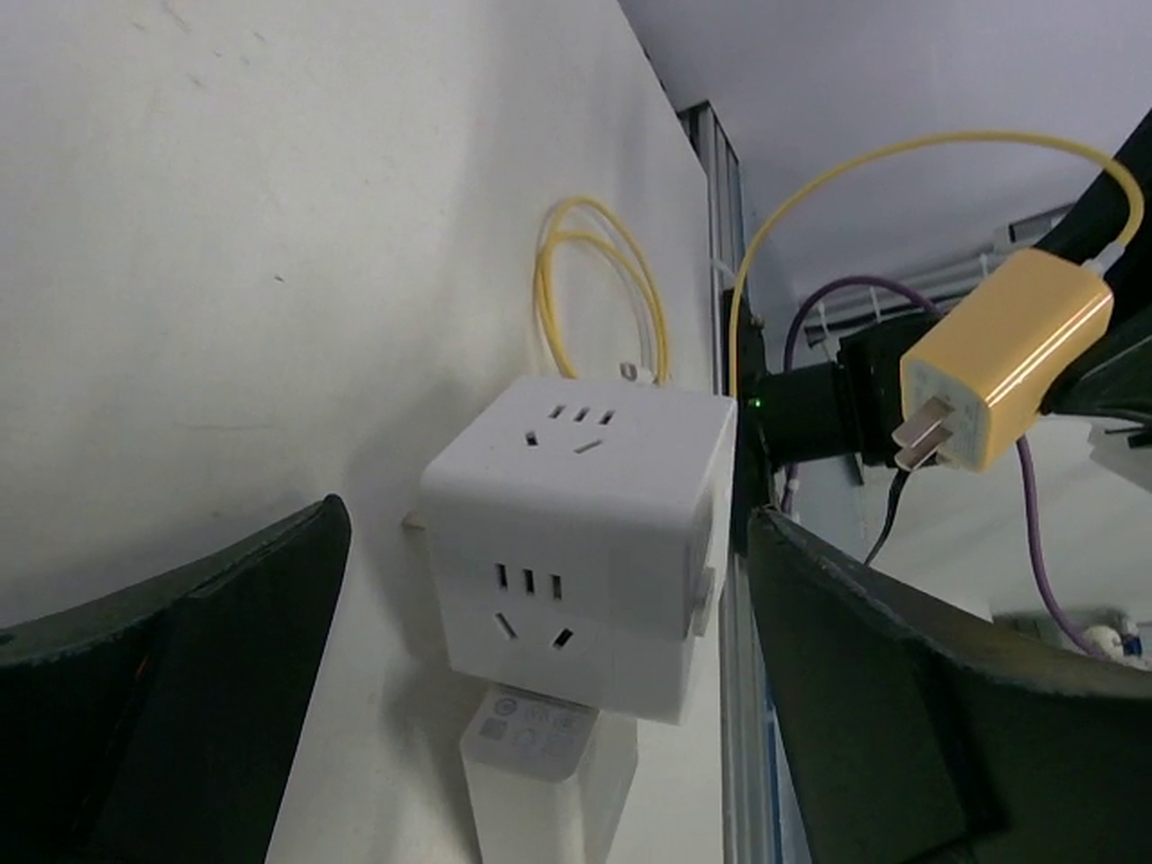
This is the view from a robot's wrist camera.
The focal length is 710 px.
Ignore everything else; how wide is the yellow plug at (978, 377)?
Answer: I'd put it at 3.3 centimeters.
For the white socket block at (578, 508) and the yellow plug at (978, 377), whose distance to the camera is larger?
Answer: The farther one is the yellow plug.
